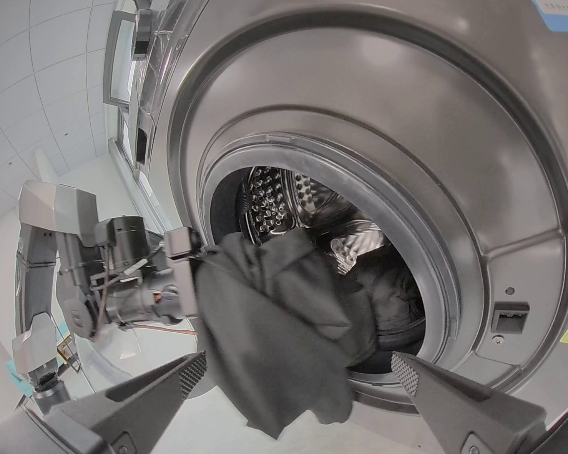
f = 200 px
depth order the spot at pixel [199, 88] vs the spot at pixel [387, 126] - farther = the spot at pixel [199, 88]
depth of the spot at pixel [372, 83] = 7cm
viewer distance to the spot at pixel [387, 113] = 8cm
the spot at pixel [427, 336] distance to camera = 11cm
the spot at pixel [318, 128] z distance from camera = 10cm
